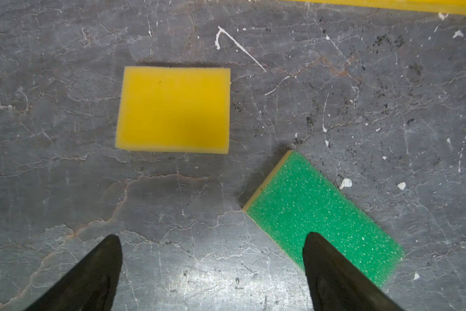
Which way does the scourer seen at (297, 204) slide in the picture if it's pulled away from the yellow sponge seen at (175, 102), right or left?
Right.
Cutting away the image from the top down, is the yellow sponge seen at (175, 102) gone before the scourer seen at (297, 204)?
Yes.
If the yellow sponge seen at (175, 102) were moved slightly leftward in the frame, would it get farther from the scourer seen at (297, 204) in the image?
Yes.
